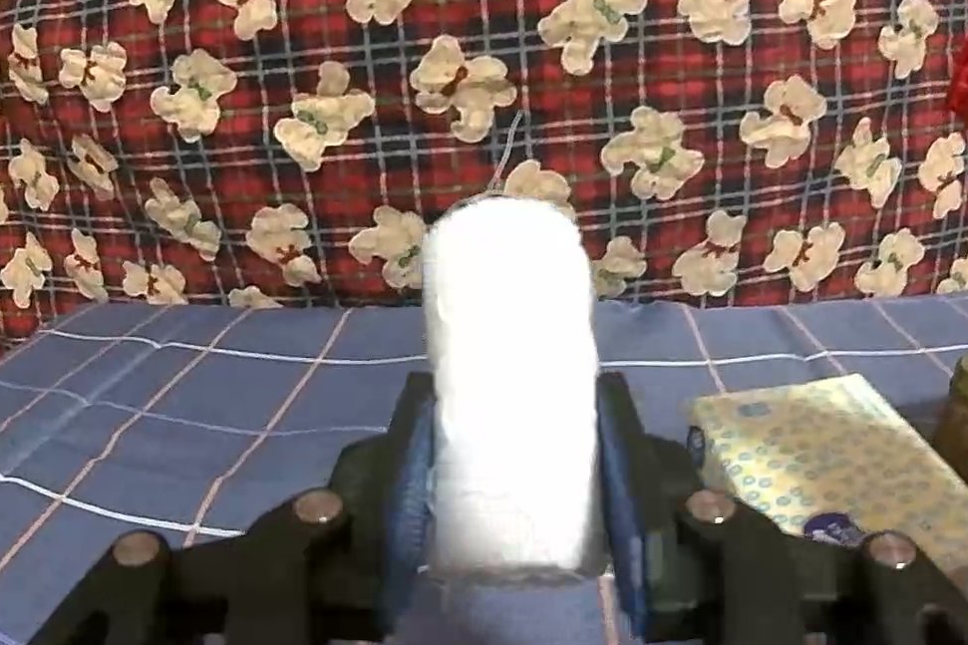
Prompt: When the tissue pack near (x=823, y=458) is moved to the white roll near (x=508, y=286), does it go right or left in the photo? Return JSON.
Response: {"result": "left"}

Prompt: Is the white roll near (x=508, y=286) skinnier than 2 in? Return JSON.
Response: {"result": true}

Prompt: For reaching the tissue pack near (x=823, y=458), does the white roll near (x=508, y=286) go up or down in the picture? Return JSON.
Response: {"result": "down"}

